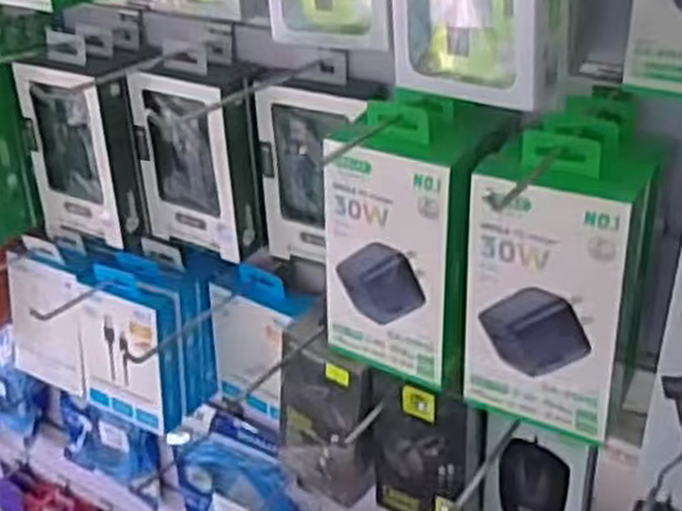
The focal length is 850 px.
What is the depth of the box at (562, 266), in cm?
50.8
